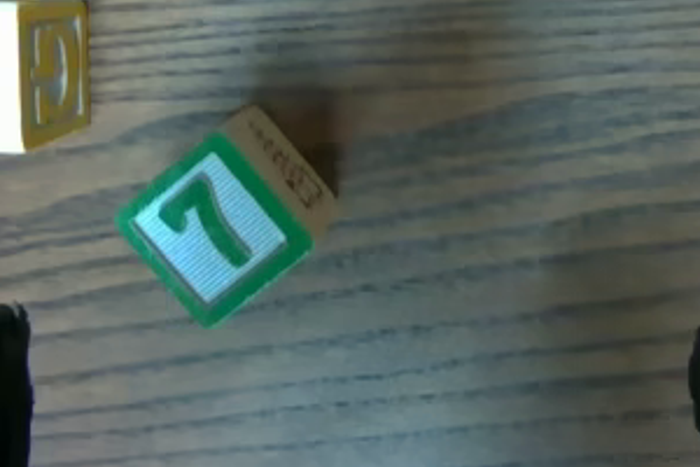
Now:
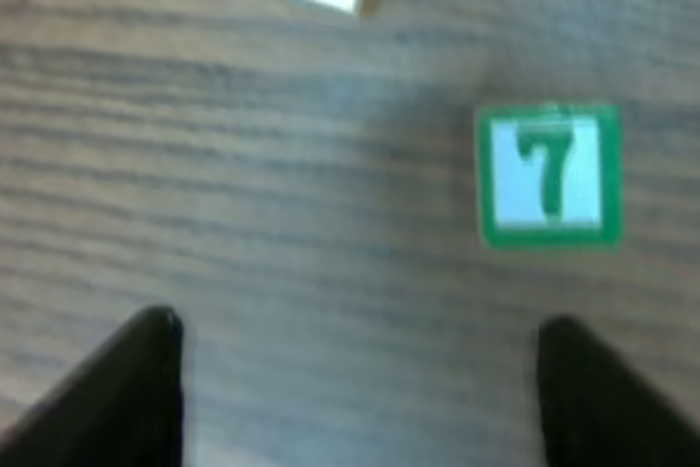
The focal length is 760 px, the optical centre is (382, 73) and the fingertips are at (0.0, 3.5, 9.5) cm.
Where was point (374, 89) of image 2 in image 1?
[120, 199]
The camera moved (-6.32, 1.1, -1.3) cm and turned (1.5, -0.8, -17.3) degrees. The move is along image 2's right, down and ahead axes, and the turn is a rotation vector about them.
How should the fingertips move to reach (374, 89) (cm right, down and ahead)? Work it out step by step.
Same point in image 1: (120, 199)
Lens distortion: small
Without the rotation = (120, 199) rotated by (-1.5, 0.8, 17.3) degrees = (102, 136)
Disparity in x = 102 - 374 = -272 px
Pixels from centre = 102 - 382 = -280 px
Depth = (focal length * move right - pixels from centre * move ahead) / disparity = (760 * (-6.32) - (-280) * (-1.3)) / (-272) = (-4803.2 - 364) / (-272) = -5167.2 / (-272) = 19.0 cm
Right of the camera = (x - centre x) * depth / focal length = (374 - 382) * 19.0 / 760 = -0.2 cm
Down from the camera = (y - centre y) * depth / focal length = (89 - 73) * 19.0 / 760 = 0.4 cm
Offset = (right, down, depth) - fingertips = (-0.2, 0.4, 19.0) - (0.0, 3.5, 9.5) = (-0.2, -3.1, 9.5) cm
Would closing now pinch that exact spot? no
